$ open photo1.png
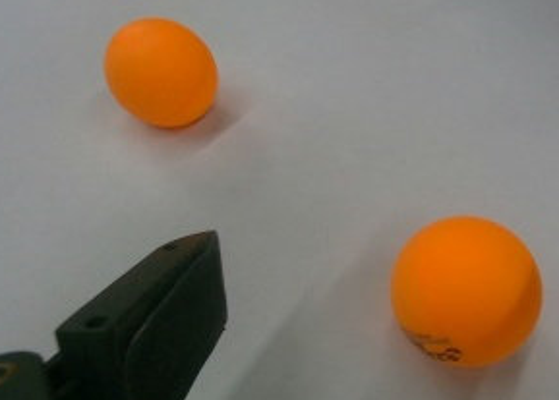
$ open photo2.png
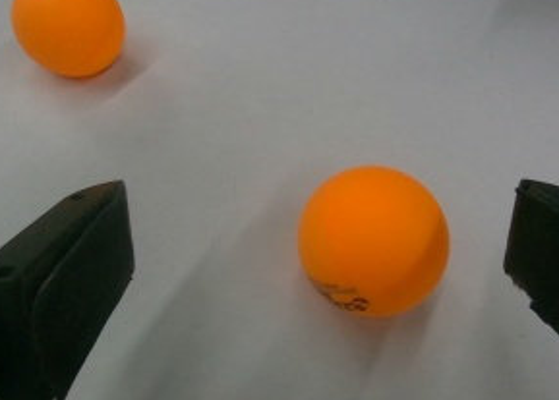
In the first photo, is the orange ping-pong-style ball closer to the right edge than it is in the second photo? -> Yes
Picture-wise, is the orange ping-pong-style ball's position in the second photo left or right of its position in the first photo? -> Left
